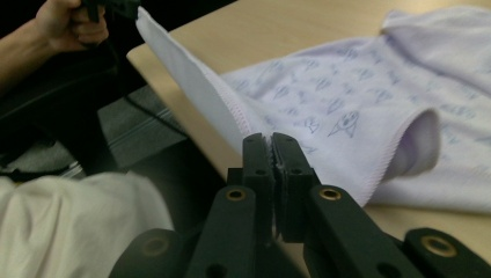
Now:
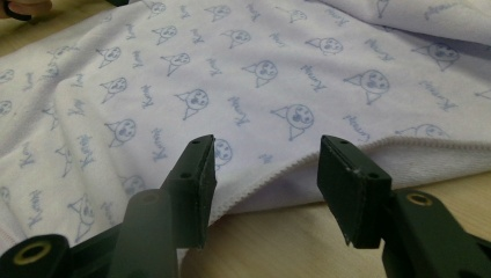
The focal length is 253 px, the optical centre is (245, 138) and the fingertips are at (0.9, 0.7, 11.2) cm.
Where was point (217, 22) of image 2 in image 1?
[363, 81]
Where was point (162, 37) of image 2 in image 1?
[320, 85]
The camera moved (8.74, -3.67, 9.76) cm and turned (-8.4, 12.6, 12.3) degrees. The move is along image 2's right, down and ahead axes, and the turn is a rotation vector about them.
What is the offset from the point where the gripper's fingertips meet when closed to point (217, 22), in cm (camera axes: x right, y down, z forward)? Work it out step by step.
In image 1: (363, 81)
Lens distortion: small
Without the rotation = (363, 81) rotated by (8.4, -12.6, -12.3) degrees = (287, 28)
Shift in x = 287 − 217 = 70 px
Pixels from centre = 287 − 245 = 42 px
Depth = (focal length × move right − pixels from centre × move ahead) ÷ shift = (253 × 8.74 − 42 × 9.76) ÷ 70 = (2211.22 − 409.92) ÷ 70 = 1801.3 ÷ 70 = 25.7 cm
Right of the camera = (x − centre x) × depth ÷ focal length = (217 − 245) × 25.7 ÷ 253 = -2.8 cm
Down from the camera = (y − centre y) × depth ÷ focal length = (22 − 138) × 25.7 ÷ 253 = -11.8 cm
From the fingertips = (right, down, depth) − fingertips = (-2.8, -11.8, 25.7) − (0.9, 0.7, 11.2) = (-3.7, -12.5, 14.5) cm
Between the fingers? no
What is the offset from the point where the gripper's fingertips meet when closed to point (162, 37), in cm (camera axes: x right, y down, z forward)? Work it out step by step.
In image 1: (320, 85)
Lens distortion: small
Without the rotation = (320, 85) rotated by (8.4, -12.6, -12.3) degrees = (248, 38)
Shift in x = 248 − 162 = 86 px
Pixels from centre = 248 − 245 = 3 px
Depth = (focal length × move right − pixels from centre × move ahead) ÷ shift = (253 × 8.74 − 3 × 9.76) ÷ 86 = (2211.22 − 29.28) ÷ 86 = 2181.94 ÷ 86 = 25.4 cm
Right of the camera = (x − centre x) × depth ÷ focal length = (162 − 245) × 25.4 ÷ 253 = -8.3 cm
Down from the camera = (y − centre y) × depth ÷ focal length = (37 − 138) × 25.4 ÷ 253 = -10.1 cm
From the fingertips = (right, down, depth) − fingertips = (-8.3, -10.1, 25.4) − (0.9, 0.7, 11.2) = (-9.2, -10.8, 14.2) cm
Between the fingers? no
